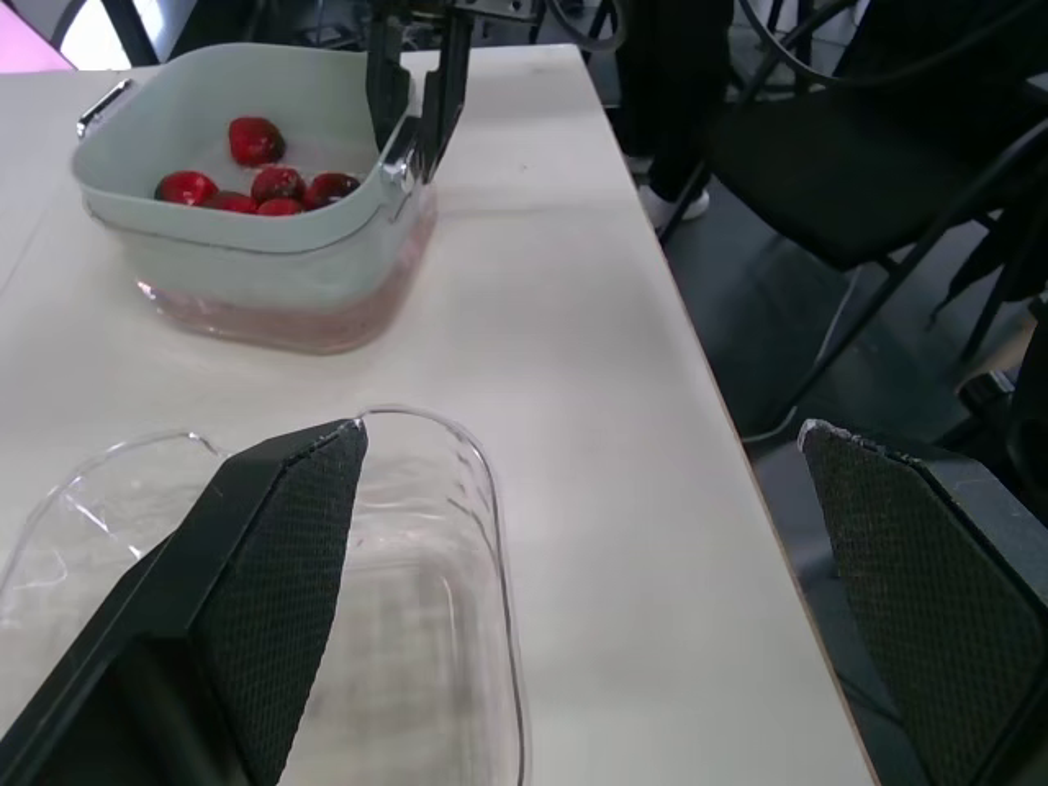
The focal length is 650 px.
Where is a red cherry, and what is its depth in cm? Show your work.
Location: (184, 187)
Opposite edges: (159, 182), (215, 193)
Span in the image = sqrt((215 - 159)^2 + (193 - 182)^2) = 57 px
True span: about 3.0 cm
Depth = focal length * true span / span in the image = 650 * 3.0 / 57 = 34.2 cm
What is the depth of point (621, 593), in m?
0.265
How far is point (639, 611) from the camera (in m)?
0.260
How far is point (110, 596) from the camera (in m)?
0.060
